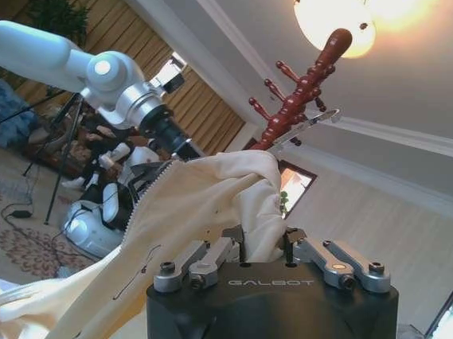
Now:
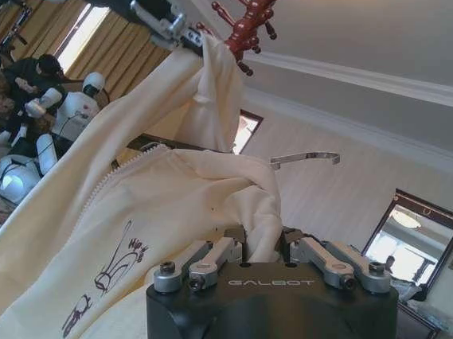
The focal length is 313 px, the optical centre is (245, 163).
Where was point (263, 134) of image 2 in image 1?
[316, 191]
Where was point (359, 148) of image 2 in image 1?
[421, 213]
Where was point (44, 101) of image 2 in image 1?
[115, 155]
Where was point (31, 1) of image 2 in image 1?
hidden
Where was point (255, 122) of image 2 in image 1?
[308, 179]
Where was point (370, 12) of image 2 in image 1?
[429, 78]
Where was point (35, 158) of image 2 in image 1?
[101, 205]
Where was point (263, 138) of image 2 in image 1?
[317, 195]
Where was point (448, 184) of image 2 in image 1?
out of view
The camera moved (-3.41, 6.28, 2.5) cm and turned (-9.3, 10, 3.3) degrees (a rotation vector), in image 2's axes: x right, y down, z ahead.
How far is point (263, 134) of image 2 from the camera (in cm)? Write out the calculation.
Same point in image 1: (316, 191)
Lens distortion: small
Corrected for the turn = (316, 191) rotated by (9.3, -10, -3.3) degrees = (260, 137)
Disparity in x = 260 - 263 = -3 px, too small to triangulate
Depth: about 495.5 cm
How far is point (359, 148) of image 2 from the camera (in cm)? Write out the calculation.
Same point in image 1: (421, 213)
Lens distortion: small
Corrected for the turn = (421, 213) rotated by (9.3, -10, -3.3) degrees = (354, 152)
Disparity in x = 354 - 359 = -5 px, too small to triangulate
Depth: about 398.5 cm
